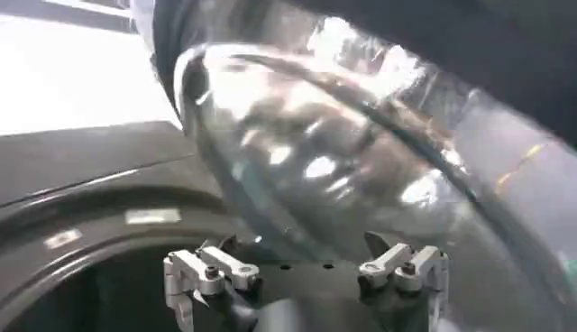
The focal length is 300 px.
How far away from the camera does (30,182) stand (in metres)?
0.390

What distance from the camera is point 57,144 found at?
0.467 meters

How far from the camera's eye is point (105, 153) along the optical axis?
0.511 meters

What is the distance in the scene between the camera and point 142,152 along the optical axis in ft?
1.859

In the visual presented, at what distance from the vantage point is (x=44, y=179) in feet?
1.327

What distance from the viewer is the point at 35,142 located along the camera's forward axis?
0.447 meters

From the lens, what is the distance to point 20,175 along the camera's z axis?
391 millimetres

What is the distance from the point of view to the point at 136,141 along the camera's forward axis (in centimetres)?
58.5

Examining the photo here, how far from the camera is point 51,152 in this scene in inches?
17.63
